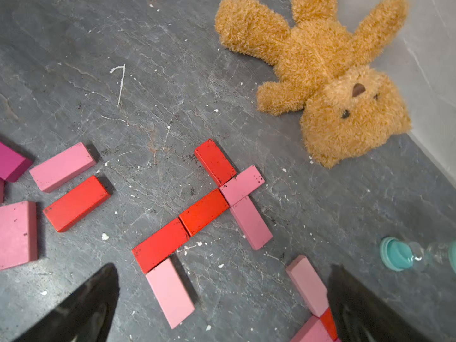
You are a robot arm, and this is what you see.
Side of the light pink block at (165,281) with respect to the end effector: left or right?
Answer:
Left, I think.
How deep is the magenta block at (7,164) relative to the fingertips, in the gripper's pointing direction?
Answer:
About 0.145 m, forward only.
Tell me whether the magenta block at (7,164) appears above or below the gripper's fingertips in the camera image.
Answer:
In the camera image, the magenta block at (7,164) is above the gripper's fingertips.
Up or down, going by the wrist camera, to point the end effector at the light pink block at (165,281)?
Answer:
It has to go down to point at the light pink block at (165,281).
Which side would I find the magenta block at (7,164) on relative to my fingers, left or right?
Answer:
Left, I think.
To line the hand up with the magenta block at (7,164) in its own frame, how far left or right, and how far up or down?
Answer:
In the tool frame, pointing the fingers straight at the magenta block at (7,164) calls for a shift of 0.249 m left and 0.029 m down.
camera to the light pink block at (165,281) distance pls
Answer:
Depth: 0.238 m.
